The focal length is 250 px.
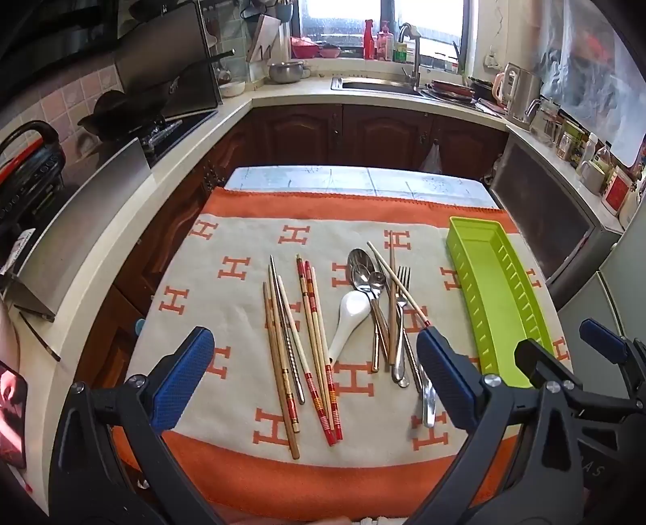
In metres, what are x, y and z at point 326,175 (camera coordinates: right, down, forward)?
(0.022, -0.176, 0.536)

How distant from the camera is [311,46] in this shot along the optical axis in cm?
97.2

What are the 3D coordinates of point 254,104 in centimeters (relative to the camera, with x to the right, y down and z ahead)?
(-22.8, -54.8, 77.6)

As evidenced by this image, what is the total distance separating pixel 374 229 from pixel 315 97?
0.628 meters

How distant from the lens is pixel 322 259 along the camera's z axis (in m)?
0.364

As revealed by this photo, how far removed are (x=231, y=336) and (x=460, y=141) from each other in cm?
102.9

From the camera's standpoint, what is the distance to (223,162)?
0.657m

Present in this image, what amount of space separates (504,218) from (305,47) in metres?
1.246

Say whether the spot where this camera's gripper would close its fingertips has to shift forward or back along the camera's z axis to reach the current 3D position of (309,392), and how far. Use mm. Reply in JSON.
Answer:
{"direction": "forward", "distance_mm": 109}

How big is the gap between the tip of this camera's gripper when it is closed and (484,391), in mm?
91

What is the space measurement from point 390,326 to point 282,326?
133 millimetres

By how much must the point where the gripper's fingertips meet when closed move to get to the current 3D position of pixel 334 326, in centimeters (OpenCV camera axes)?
(2.2, 5.3, 16.3)

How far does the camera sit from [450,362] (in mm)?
79

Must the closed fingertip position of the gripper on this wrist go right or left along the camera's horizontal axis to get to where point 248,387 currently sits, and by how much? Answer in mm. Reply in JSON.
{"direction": "left", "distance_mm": 76}

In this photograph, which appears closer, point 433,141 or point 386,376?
point 386,376

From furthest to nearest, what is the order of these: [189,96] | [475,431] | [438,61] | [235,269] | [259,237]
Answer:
1. [438,61]
2. [189,96]
3. [259,237]
4. [235,269]
5. [475,431]

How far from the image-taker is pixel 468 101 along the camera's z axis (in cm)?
81.1

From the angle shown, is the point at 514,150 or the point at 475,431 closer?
the point at 475,431

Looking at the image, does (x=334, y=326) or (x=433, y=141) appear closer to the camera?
(x=334, y=326)

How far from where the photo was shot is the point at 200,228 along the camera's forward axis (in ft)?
1.334

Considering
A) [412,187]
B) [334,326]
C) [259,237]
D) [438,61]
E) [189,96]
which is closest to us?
[334,326]

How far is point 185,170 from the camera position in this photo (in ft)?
1.462

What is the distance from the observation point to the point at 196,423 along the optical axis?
0.675ft

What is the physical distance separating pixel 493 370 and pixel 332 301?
224 mm

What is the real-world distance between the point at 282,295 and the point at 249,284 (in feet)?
0.167

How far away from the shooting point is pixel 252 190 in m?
0.504

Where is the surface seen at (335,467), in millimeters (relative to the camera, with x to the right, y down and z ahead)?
(19, 214, 179)
